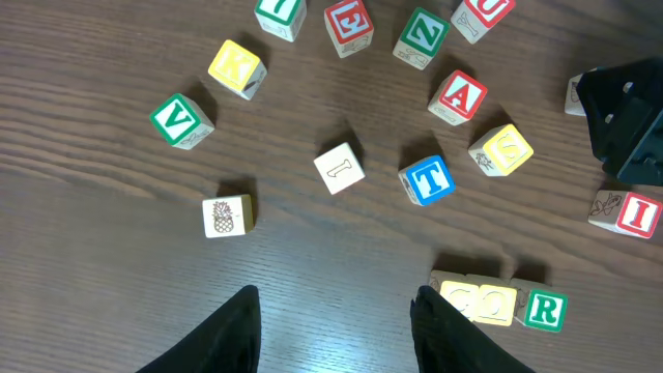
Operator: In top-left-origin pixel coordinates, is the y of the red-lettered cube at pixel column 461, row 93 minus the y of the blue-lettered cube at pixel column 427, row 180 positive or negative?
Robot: negative
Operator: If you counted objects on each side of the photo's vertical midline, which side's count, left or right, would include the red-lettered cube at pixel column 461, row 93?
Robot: right
